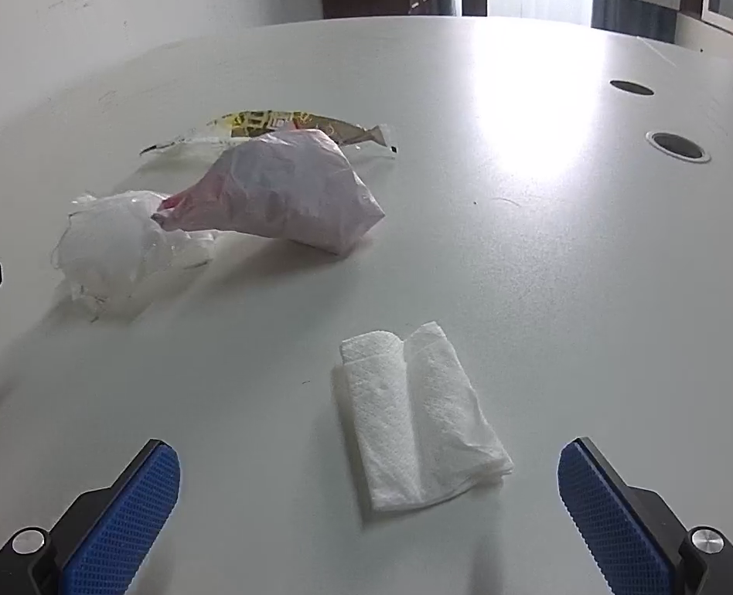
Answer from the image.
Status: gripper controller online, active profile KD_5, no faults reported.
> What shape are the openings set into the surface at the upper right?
Round
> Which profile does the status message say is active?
The active profile is KD_5.
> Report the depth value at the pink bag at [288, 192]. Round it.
23 cm
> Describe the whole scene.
A pale, glossy tabletop holds a folded white tissue in front and several crumpled plastic bags or wrappers farther back on the left. Two blue gripper pads reach in from the bottom corners. Bright light reflects off the far part of the surface.
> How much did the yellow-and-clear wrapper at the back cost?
Can't tell from the photo
